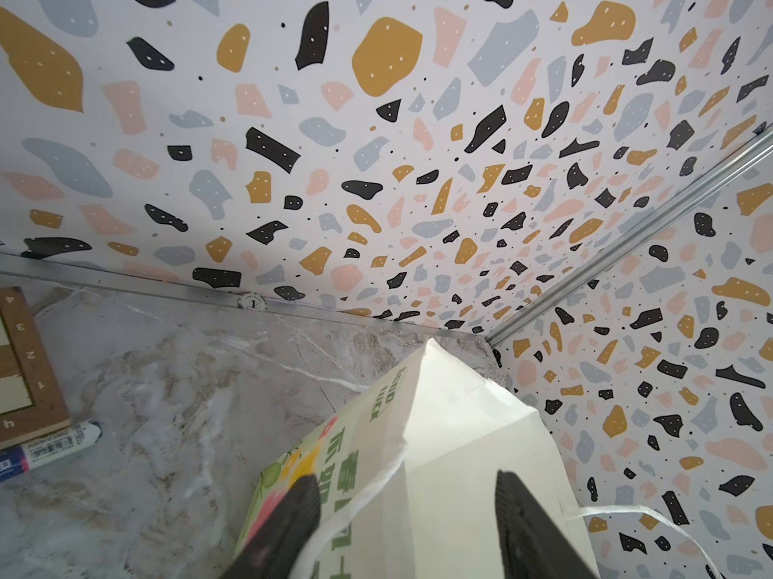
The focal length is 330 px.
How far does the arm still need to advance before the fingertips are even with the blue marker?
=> Roughly 11.5 cm
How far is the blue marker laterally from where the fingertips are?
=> 27.6 cm to the left
